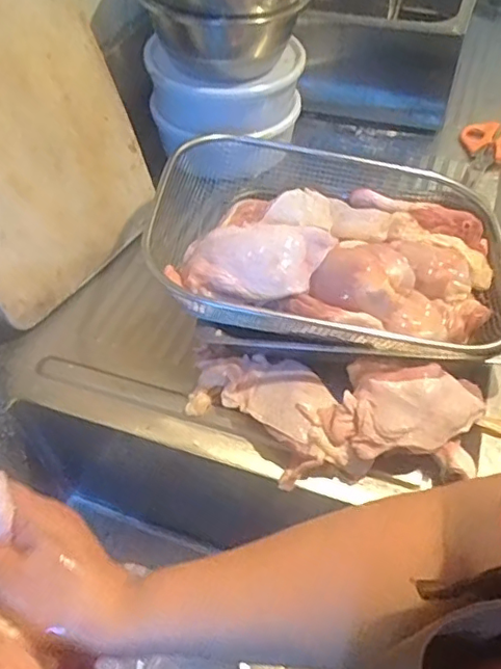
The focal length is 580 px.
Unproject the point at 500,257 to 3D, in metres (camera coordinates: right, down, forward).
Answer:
(0.275, -0.085, 0.639)

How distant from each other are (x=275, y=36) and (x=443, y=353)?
1.456 feet

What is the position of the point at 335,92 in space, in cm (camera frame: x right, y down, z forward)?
(13.8, -39.3, 94.0)

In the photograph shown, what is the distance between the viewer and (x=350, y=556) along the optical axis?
0.312 m

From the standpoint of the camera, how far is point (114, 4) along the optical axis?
82.0 cm

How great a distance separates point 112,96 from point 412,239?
368 millimetres

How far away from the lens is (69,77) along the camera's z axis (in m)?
0.604

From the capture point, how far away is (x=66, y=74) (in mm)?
600

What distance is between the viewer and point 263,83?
2.405 ft

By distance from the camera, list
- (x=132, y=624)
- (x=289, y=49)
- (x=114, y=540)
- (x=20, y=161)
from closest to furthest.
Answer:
1. (x=132, y=624)
2. (x=20, y=161)
3. (x=114, y=540)
4. (x=289, y=49)

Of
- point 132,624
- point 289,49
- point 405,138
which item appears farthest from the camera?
point 405,138

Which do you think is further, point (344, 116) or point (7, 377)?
point (344, 116)

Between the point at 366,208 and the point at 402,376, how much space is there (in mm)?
243

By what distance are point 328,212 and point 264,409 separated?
0.794ft

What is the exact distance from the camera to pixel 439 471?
518mm

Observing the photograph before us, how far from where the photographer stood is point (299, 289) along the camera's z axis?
560mm

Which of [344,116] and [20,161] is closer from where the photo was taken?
[20,161]

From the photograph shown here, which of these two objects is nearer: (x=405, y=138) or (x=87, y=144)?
(x=87, y=144)

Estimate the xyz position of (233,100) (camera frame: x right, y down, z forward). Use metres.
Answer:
(-0.021, -0.293, 0.724)

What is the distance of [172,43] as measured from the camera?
27.78 inches

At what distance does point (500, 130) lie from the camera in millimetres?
857

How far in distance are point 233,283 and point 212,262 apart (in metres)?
0.028

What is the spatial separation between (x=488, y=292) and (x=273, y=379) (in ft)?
0.824
